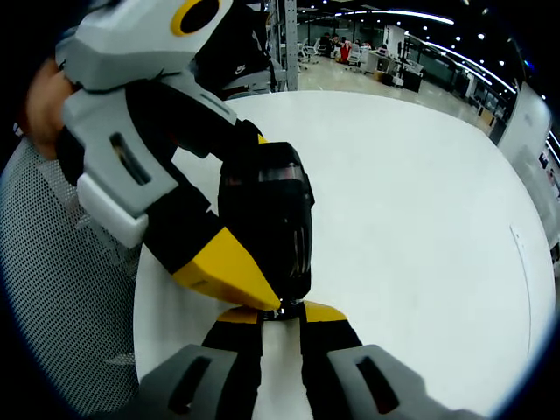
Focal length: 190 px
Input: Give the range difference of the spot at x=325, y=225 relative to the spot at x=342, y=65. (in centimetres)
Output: Roughly -344.2 cm.
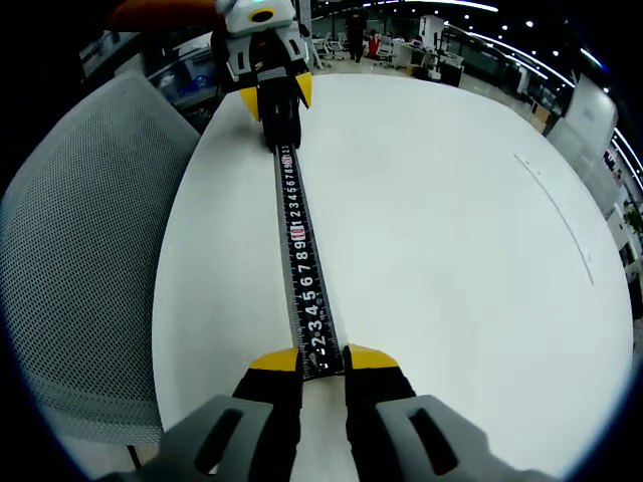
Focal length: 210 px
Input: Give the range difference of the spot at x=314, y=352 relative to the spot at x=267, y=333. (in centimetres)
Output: Roughly -2.3 cm.
